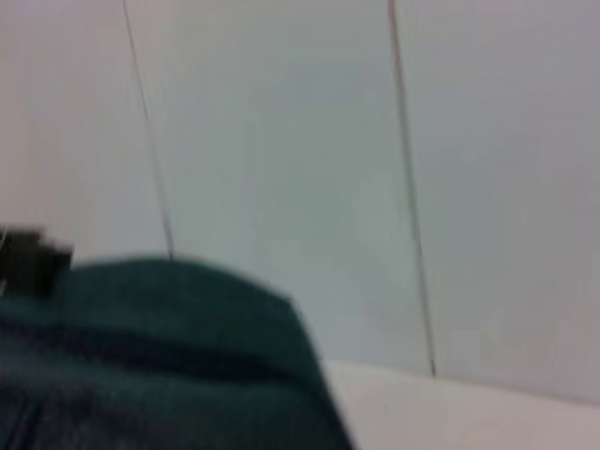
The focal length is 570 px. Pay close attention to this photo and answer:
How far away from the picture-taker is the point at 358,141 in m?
0.462

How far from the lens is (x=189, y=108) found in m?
0.580

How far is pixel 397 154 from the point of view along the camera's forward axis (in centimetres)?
44.4

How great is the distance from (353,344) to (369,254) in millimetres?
102

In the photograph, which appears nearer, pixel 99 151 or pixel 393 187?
pixel 393 187

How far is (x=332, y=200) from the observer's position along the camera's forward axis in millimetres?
499

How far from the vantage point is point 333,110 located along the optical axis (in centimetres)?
47.0

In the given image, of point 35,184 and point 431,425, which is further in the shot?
point 35,184

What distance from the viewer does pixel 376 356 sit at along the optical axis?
0.526m

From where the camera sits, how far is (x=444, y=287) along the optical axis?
44.6cm

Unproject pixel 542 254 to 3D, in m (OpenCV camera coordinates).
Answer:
(0.160, 0.019, 0.389)

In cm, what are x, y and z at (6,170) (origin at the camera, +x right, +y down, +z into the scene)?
(-46.3, -8.7, 88.4)

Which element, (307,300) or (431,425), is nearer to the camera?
(431,425)

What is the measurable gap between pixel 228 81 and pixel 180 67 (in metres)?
0.067

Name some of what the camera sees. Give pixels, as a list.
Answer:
- bag (142,365)

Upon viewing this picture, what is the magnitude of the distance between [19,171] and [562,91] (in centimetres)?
77.3

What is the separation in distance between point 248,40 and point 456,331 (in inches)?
11.98

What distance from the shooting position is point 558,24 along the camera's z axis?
345mm
